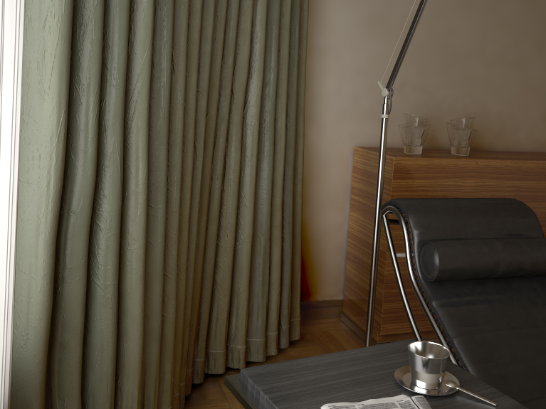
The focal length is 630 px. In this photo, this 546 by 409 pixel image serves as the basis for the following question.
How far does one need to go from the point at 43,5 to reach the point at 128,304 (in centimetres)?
87

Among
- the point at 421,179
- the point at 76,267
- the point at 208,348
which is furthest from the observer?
the point at 421,179

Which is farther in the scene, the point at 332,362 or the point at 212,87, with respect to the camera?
the point at 212,87

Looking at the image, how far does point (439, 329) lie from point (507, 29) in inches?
79.8

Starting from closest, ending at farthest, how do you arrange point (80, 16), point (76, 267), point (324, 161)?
point (80, 16) → point (76, 267) → point (324, 161)

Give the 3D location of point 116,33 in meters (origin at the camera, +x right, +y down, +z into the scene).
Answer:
(-0.42, -0.46, 1.67)

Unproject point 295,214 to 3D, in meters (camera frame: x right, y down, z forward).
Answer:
(0.10, 0.04, 2.89)

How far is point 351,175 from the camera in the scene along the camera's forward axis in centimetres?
322

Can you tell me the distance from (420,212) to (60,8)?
1364 mm

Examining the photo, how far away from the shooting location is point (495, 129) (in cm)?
343

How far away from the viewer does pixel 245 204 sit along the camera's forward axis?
8.39ft

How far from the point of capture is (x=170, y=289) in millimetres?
2088

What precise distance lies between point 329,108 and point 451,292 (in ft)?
4.23

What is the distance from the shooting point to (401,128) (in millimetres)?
2933

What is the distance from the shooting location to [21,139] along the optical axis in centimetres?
157

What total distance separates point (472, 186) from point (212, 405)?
1497 mm

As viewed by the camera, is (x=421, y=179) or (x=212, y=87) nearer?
(x=212, y=87)

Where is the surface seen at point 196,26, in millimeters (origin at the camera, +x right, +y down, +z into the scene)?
(-250, -580, 2012)

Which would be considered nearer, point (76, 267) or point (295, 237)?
point (76, 267)

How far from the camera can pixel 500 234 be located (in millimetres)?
2281

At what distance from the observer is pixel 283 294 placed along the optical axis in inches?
113

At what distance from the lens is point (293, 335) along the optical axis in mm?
2981

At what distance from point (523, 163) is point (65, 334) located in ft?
7.28
